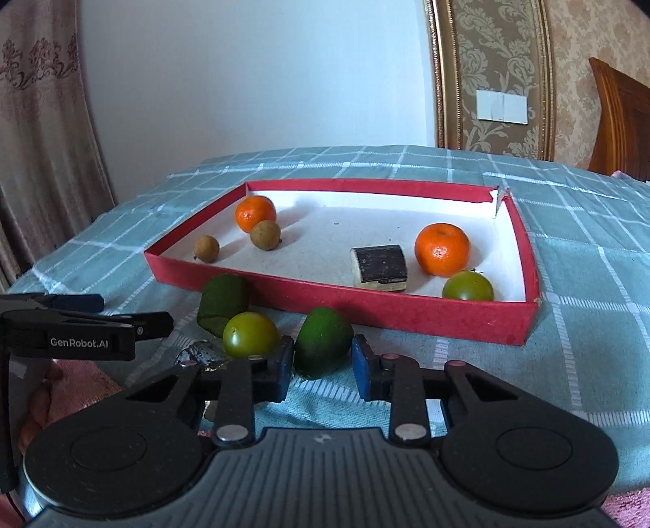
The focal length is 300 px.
Q1. Distance of the red tray @ (x=406, y=315) relative to the spot at (x=365, y=301)?
A: 0.026 metres
B: 0.004 metres
C: 0.008 metres
D: 0.014 metres
A1. A

Q2. Estimate the distance between the camera and the spot at (x=221, y=38).
A: 0.388 metres
B: 0.720 metres
C: 1.336 metres
D: 2.477 metres
A2. B

Q3. Need depth of the yellow-green round fruit @ (x=250, y=335) from the camera.
A: 0.157 metres
B: 0.098 metres
C: 0.061 metres
A3. A

Q4. Next: depth of the red tray @ (x=406, y=315) minus depth of the green fruit @ (x=323, y=345).
A: 0.037 metres
B: 0.085 metres
C: 0.128 metres
D: 0.056 metres
A4. A

